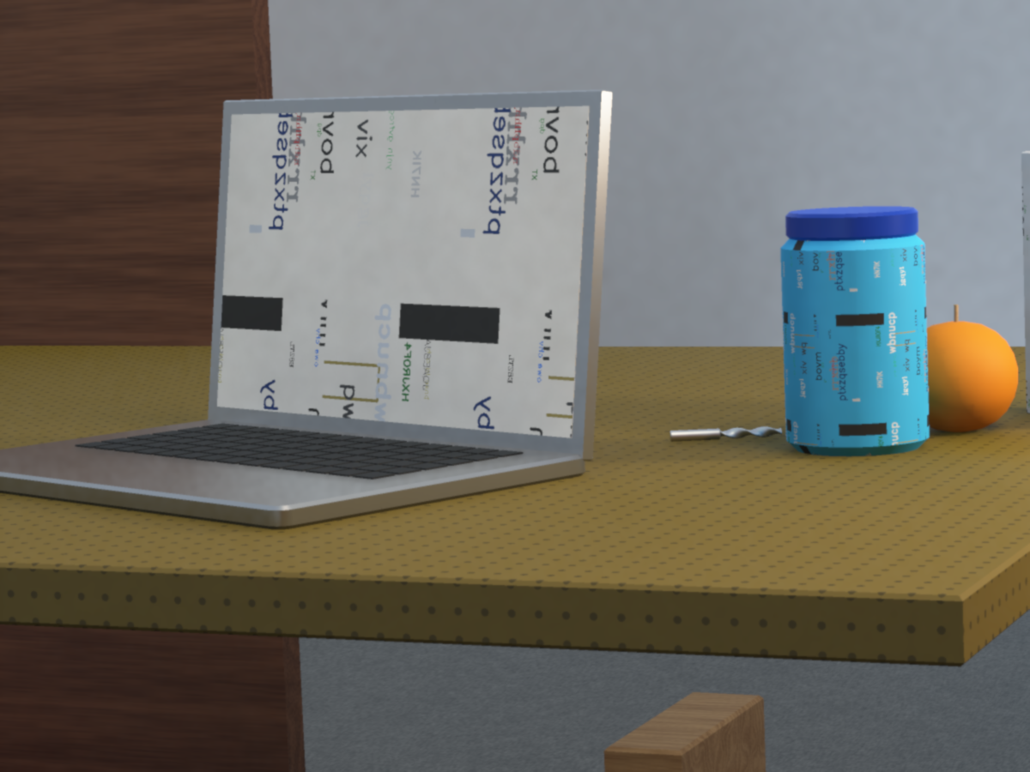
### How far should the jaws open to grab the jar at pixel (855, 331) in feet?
Maybe 0.3 feet.

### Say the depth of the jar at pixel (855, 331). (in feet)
Looks like 5.3 feet.

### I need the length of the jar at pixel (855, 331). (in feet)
About 0.5 feet.

